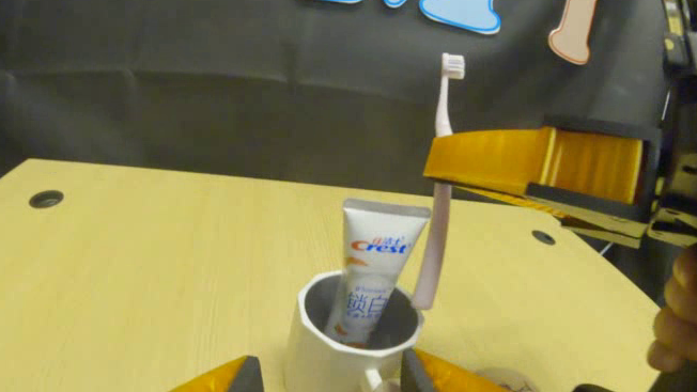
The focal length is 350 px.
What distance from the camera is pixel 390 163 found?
2.234ft

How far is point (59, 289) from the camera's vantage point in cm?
25.2

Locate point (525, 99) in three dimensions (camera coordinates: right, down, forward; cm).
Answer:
(39.3, -24.3, 65.9)

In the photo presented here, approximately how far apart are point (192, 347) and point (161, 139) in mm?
474

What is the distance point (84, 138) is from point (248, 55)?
38.3cm

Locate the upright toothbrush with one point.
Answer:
(442, 190)

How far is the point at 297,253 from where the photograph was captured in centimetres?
43.4

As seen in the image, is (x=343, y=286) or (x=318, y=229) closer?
(x=343, y=286)

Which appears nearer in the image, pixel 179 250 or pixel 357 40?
pixel 179 250

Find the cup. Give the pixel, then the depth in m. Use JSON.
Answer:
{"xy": [330, 353], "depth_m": 0.187}

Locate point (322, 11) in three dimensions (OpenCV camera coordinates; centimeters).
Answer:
(-4.1, -36.7, 51.6)

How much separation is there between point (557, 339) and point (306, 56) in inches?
25.17

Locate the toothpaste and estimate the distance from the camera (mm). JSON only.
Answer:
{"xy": [374, 269], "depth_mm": 195}

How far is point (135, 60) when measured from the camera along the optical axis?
488 millimetres

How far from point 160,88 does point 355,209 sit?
534 mm

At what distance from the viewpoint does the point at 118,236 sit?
1.195ft

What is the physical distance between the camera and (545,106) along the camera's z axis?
67.5 centimetres

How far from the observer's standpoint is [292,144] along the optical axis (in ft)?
2.060

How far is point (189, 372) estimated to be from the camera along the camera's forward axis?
0.227 meters

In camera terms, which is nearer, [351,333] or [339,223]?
[351,333]
